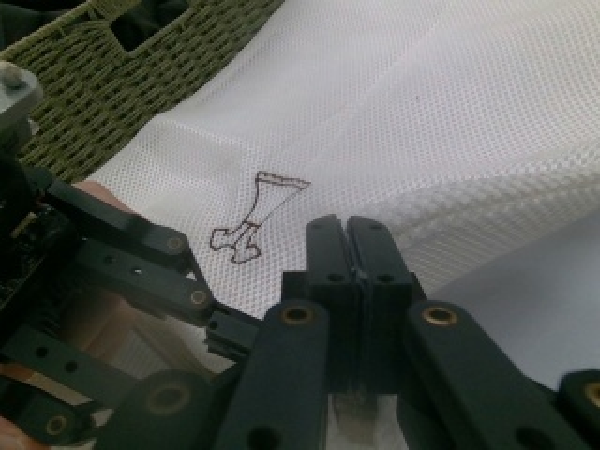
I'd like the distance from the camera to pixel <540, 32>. about 28.7 centimeters
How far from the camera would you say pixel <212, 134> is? about 33.4 centimeters
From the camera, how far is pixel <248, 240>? about 26.0 centimeters
